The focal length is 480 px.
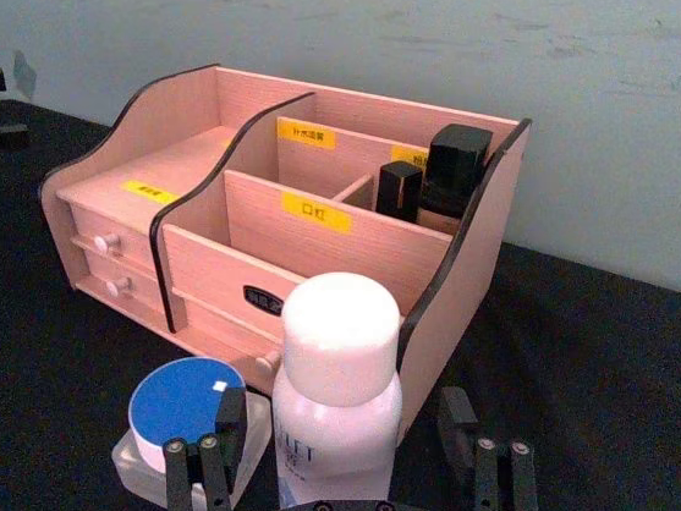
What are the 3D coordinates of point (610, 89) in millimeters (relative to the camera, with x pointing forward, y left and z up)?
(366, -203, 125)

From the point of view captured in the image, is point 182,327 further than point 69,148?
No

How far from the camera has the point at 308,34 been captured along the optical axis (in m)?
0.465

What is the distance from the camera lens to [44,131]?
0.659 meters

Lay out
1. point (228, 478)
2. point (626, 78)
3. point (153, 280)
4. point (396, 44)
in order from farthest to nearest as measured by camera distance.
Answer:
point (396, 44), point (626, 78), point (153, 280), point (228, 478)

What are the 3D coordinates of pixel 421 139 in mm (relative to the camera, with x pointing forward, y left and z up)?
(355, -59, 85)

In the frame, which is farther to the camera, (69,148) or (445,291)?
(69,148)

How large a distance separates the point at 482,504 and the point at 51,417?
0.259 metres

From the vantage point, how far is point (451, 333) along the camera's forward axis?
0.302m

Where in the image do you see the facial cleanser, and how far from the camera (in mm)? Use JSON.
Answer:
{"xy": [339, 349], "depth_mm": 131}

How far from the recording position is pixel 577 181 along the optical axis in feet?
1.343

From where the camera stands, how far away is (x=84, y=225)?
33.8cm

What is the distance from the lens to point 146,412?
215mm

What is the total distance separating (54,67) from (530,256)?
2.309ft

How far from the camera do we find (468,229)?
0.246 metres

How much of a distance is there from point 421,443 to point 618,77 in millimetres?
299

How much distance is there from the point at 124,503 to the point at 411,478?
0.148 m

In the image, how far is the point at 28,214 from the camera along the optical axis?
1.524ft
